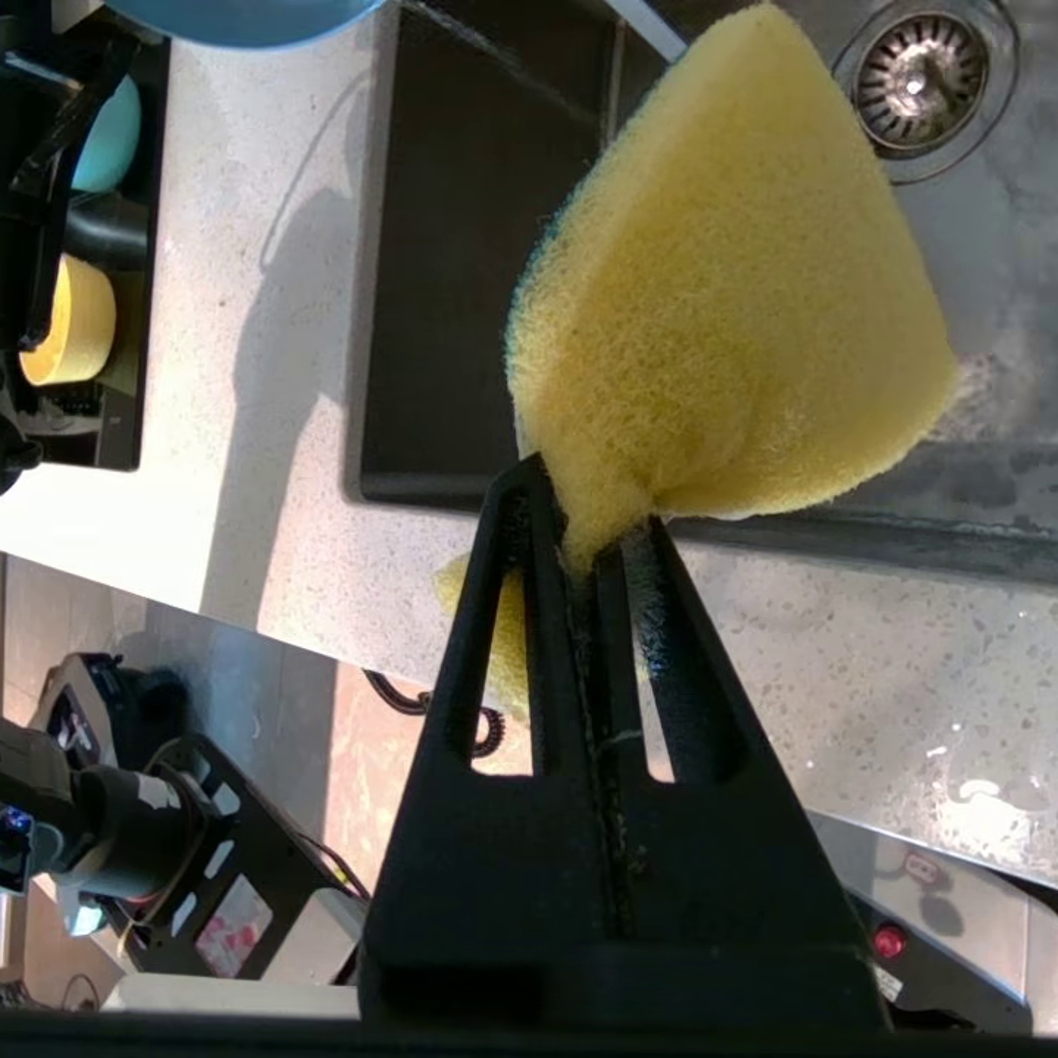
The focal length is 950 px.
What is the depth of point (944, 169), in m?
0.585
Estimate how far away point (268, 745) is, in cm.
236.7
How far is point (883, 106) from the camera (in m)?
0.607
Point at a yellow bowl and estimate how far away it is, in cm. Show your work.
Position in the image: (72, 354)
Opposite edges: (52, 384), (100, 270)
Apparent span = √((100 − 52)² + (384 − 270)²) = 124 px
Physical span ≈ 11.1 cm
Depth = focal length × physical span ÷ apparent span = 950 × 11.1 ÷ 124 = 85.0 cm
